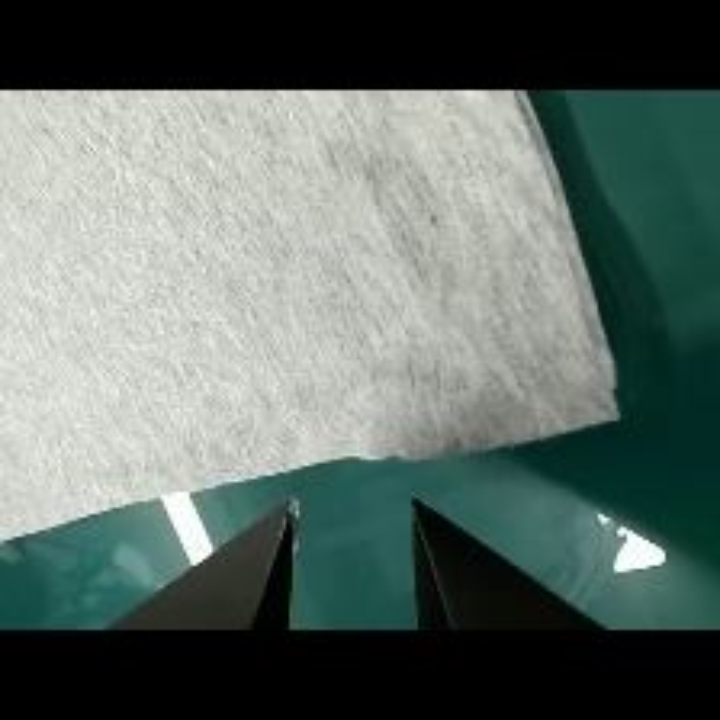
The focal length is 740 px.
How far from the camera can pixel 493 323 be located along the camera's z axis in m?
0.157

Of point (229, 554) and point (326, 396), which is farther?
point (326, 396)

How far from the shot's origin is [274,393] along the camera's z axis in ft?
0.669

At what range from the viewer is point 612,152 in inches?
5.53

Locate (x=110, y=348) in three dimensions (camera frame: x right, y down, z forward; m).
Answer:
(-0.065, -0.017, 0.237)

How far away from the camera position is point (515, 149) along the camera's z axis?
0.483 feet

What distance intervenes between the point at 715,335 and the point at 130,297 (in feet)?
0.520

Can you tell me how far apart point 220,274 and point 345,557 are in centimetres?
8.7

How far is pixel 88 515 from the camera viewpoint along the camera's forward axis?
0.901ft

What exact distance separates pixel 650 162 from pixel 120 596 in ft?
0.750

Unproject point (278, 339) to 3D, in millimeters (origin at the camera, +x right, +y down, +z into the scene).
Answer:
(-9, -16, 198)

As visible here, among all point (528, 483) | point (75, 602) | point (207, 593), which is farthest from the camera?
point (75, 602)

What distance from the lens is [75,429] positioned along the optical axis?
0.260 m

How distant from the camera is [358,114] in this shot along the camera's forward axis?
165 millimetres

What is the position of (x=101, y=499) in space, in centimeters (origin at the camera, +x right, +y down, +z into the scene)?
(-7.6, 3.6, 26.3)

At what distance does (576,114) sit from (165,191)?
11.1 cm

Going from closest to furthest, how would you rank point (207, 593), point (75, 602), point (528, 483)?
point (207, 593) → point (528, 483) → point (75, 602)

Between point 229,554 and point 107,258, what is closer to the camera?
point 229,554

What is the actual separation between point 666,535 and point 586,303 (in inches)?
2.08

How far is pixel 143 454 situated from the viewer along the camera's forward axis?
24.3 centimetres

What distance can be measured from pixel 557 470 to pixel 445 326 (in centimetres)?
4.1

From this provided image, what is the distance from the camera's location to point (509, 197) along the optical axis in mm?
150

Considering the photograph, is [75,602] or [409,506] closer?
[409,506]
